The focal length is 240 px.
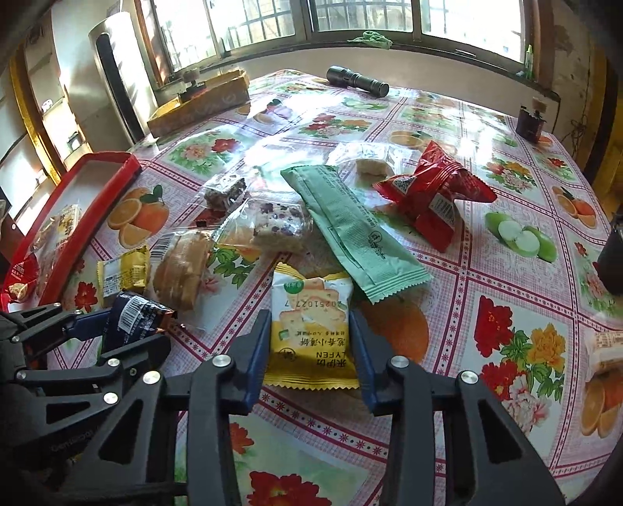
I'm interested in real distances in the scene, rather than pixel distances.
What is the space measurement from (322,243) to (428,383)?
10.9 cm

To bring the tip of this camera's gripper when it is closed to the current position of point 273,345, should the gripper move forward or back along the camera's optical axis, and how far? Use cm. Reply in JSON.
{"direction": "back", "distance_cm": 2.4}

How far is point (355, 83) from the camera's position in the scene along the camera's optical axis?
0.41 meters

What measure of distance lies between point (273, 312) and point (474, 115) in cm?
49.9

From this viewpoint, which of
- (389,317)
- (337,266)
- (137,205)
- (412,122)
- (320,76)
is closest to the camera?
(389,317)

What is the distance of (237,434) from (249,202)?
15.5 cm

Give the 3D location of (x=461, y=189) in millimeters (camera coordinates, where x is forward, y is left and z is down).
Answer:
(142, -110, -48)

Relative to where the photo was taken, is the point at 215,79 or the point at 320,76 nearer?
the point at 215,79

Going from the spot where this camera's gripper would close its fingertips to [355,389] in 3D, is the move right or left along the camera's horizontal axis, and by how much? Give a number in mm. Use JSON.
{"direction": "right", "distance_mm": 23}

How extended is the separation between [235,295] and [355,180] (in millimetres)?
144

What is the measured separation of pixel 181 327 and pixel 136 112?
77.10 inches

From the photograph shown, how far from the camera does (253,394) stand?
7.1 cm

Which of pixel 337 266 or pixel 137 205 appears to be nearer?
pixel 337 266

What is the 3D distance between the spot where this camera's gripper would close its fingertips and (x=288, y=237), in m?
0.06

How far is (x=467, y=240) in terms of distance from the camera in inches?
6.05

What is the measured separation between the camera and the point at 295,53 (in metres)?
0.92

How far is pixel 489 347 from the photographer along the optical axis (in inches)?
4.13

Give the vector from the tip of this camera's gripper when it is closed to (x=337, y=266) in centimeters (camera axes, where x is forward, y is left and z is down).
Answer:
(2.4, -1.7, -3.0)

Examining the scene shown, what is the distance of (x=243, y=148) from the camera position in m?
0.27

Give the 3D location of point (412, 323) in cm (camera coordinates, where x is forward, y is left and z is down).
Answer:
(12.5, -5.9, 3.8)

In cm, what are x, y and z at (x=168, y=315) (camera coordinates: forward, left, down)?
(13.0, 8.9, 3.7)

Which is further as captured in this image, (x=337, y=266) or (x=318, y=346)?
(x=337, y=266)

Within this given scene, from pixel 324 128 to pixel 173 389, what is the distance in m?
0.33

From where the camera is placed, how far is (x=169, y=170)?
0.24 metres

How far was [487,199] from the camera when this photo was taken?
147 millimetres

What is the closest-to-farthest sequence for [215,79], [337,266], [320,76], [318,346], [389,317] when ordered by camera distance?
[318,346]
[389,317]
[337,266]
[215,79]
[320,76]

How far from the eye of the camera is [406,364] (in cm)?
7.3
